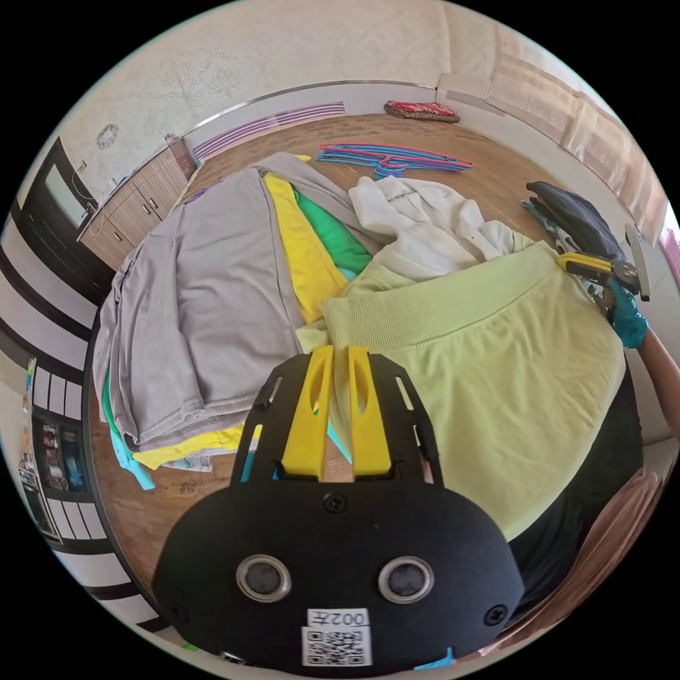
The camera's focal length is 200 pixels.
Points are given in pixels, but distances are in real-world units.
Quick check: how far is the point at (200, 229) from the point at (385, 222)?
The vector from the point at (200, 229) to the point at (385, 222) has a length of 44.0 cm.
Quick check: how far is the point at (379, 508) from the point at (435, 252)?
The vector from the point at (379, 508) to the point at (435, 252) has a length of 35.6 cm.
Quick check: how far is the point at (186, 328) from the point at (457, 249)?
The vector from the point at (186, 328) to the point at (457, 249) has a length of 49.3 cm.
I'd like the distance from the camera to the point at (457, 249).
In camera coordinates, the point at (457, 249) has a depth of 30.9 cm.
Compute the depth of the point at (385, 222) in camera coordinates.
In camera coordinates, the point at (385, 222) has a depth of 32.4 cm.
